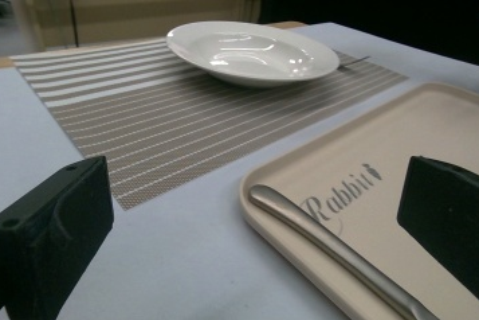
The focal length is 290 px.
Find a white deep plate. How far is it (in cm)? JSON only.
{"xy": [254, 55], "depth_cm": 41.7}
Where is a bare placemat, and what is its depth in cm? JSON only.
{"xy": [144, 110], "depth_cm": 27.9}
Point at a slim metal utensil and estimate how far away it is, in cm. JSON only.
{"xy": [266, 198], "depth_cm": 19.1}
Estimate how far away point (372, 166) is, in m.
0.241
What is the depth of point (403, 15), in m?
1.022
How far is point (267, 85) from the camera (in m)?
0.317
